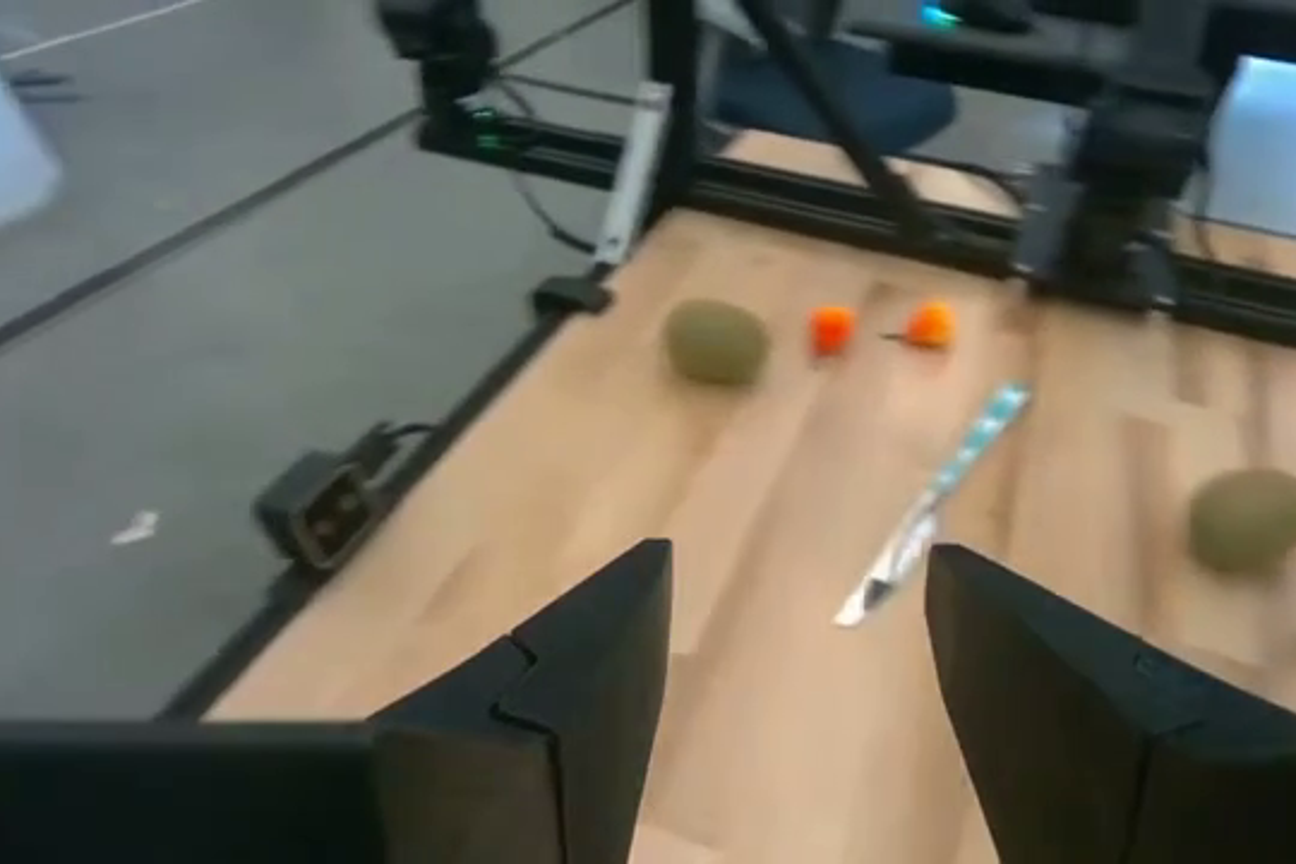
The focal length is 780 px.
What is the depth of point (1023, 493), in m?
0.472
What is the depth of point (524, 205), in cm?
236.3
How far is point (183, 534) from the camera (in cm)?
145.2
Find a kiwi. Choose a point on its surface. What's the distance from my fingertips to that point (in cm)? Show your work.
Where the fingertips would meet: pixel (816, 570), depth ≈ 10.9 cm
Kiwi: pixel (1254, 505), depth ≈ 41.6 cm
Ahead = object depth − fingertip depth = 41.6 − 10.9 = 30.7 cm
Right of the fingertips ≈ 26.6 cm
Down from the fingertips ≈ 1.8 cm
Distance = √(ahead² + right² + down²) = √(30.7² + 26.6² + 1.8²) = 40.7 cm
